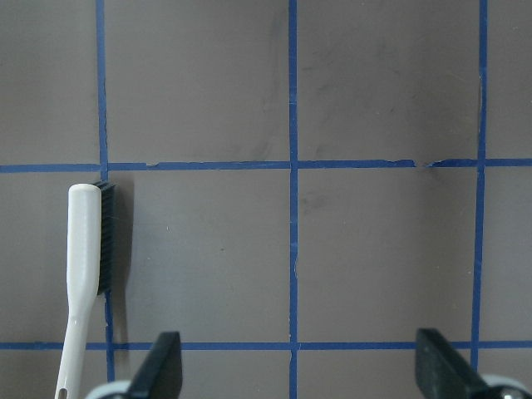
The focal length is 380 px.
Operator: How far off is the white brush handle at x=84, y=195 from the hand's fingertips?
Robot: Estimated at 365 millimeters.
